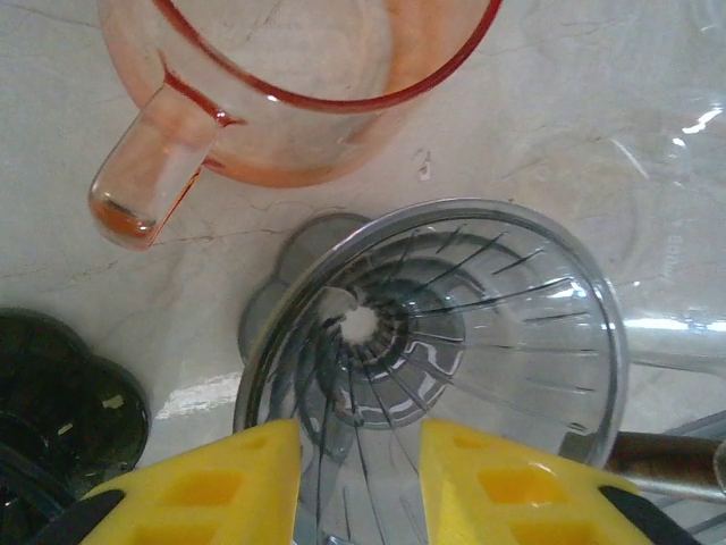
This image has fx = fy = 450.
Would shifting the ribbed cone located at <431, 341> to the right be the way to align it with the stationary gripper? no
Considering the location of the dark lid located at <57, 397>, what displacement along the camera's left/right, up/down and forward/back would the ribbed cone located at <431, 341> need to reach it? left 0.130 metres / down 0.015 metres / back 0.028 metres
